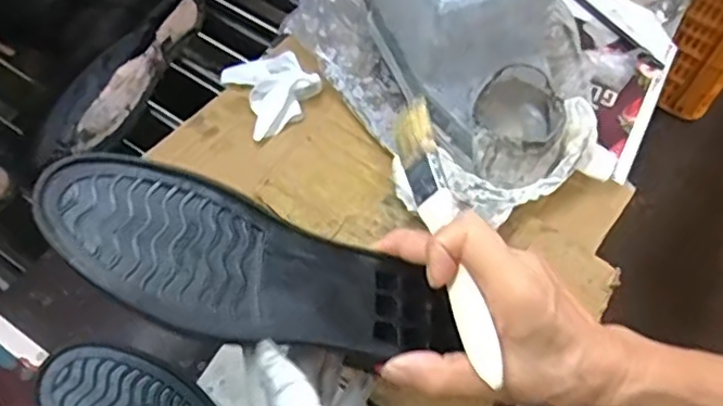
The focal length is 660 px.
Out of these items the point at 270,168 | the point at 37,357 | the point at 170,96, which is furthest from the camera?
the point at 170,96

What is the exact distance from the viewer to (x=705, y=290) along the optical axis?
137.4 centimetres

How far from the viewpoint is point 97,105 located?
0.55 m

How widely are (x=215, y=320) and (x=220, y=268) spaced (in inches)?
1.12

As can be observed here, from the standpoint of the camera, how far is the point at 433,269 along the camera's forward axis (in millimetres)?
329

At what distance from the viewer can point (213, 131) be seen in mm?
544

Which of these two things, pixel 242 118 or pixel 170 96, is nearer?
pixel 242 118

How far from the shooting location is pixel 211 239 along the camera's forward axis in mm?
347

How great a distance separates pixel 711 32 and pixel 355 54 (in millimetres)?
1078

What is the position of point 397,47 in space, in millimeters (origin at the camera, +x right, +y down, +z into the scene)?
(29, -126, 536)

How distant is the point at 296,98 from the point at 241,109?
0.05 m

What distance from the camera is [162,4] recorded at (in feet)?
1.95

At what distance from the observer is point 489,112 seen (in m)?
0.52

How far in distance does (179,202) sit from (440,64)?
0.733ft

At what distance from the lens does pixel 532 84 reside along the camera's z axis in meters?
0.50

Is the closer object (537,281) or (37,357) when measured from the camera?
(537,281)

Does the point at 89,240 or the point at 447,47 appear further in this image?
the point at 447,47

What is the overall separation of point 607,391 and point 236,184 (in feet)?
0.99

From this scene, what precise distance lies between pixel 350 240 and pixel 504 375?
19.0cm

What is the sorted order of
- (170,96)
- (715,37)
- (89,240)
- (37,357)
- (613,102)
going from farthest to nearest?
(715,37)
(170,96)
(613,102)
(37,357)
(89,240)

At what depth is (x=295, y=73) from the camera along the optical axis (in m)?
0.54

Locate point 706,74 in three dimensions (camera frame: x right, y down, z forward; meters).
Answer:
(0.734, -0.274, 1.416)

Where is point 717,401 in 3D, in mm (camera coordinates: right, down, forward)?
(180, 100, 337)
